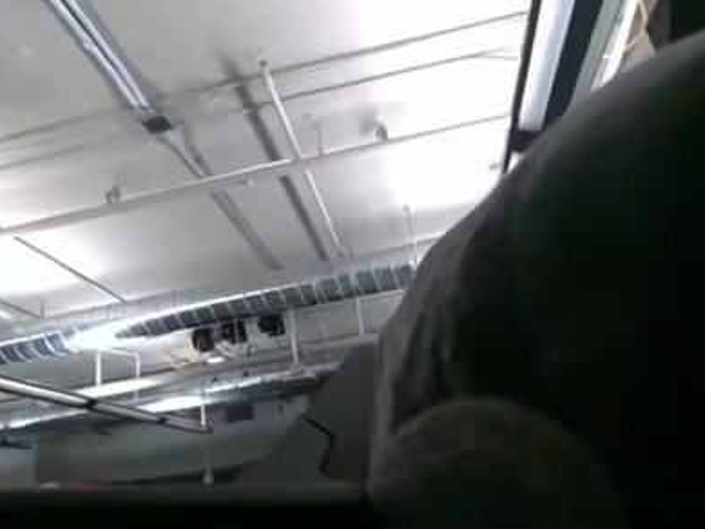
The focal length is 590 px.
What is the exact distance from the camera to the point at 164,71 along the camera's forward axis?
8.205 ft

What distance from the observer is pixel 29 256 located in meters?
3.469

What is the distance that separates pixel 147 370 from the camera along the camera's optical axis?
4.907 meters

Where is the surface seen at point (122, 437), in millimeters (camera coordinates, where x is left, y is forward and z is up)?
(2083, 5200, -1566)

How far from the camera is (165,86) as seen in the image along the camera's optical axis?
2575mm

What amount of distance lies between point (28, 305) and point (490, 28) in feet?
11.272

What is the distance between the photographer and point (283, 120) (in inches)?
113.81

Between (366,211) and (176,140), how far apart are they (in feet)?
4.315

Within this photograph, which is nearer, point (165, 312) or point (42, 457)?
point (165, 312)

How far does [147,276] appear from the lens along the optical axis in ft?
12.952

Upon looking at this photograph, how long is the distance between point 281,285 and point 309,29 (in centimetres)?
207.3

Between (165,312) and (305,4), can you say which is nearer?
(305,4)

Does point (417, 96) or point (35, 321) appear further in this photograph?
point (35, 321)

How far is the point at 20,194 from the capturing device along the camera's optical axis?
9.949 feet

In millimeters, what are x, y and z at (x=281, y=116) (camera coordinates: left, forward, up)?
(347, 2862, 719)

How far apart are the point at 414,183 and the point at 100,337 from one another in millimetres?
2511

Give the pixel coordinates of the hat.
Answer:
[693,287]

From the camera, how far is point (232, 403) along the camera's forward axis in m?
5.351
